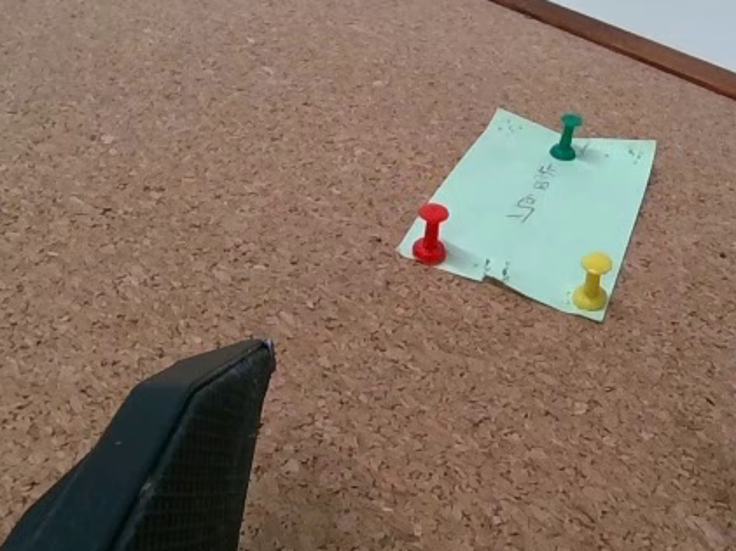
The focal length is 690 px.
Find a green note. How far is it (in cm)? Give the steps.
Location: (539, 210)
Edge pixels: (446, 176), (632, 233)
Size in pixels = sqrt((632 - 446)^2 + (233 - 176)^2) = 195 px
Real size: about 5.1 cm
Distance from the camera = focal length * real size / size in pixels = 690 * 5.1 / 195 = 18.0 cm
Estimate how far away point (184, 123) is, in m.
0.197
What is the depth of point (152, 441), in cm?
6.9
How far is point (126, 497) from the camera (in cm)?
6.2
